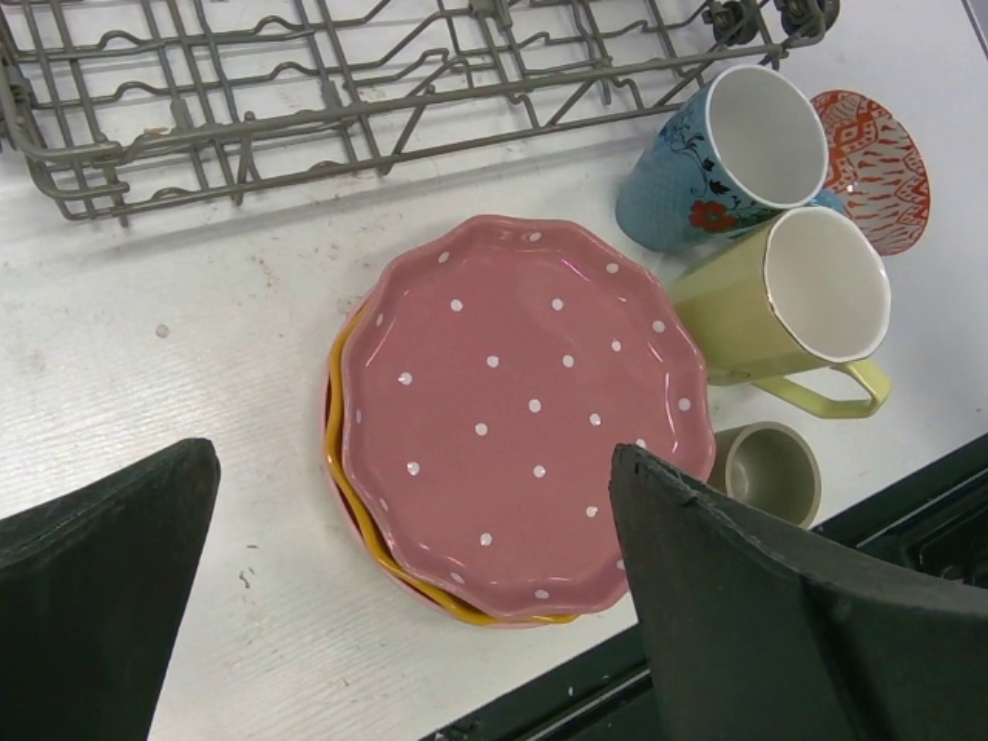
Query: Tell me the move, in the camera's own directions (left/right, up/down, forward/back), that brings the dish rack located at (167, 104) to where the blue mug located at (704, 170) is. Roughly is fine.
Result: Right: 28 centimeters; down: 4 centimeters; back: 1 centimeter.
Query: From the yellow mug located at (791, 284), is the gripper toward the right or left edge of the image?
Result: Left.
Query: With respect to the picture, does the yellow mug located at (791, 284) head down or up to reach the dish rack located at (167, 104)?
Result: Up.
